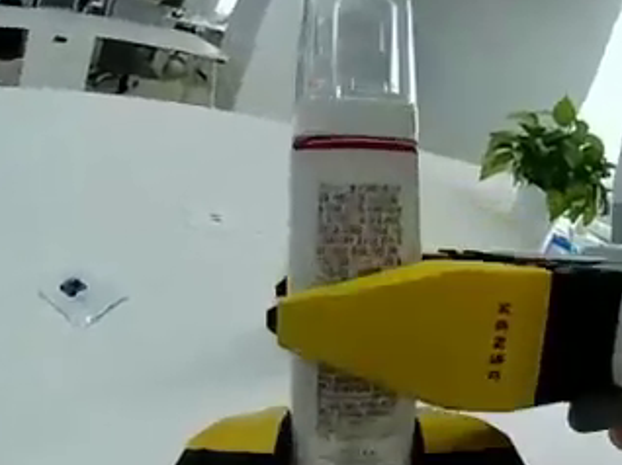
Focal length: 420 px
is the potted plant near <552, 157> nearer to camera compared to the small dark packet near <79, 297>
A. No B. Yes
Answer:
A.
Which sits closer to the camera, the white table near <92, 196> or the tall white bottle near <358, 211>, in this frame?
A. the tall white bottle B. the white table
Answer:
A.
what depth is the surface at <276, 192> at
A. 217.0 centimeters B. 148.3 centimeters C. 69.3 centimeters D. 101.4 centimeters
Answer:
C.
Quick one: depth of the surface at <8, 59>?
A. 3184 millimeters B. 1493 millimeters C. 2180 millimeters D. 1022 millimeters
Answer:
C.
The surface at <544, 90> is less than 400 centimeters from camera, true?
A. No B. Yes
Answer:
B.
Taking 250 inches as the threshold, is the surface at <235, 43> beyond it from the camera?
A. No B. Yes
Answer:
A.
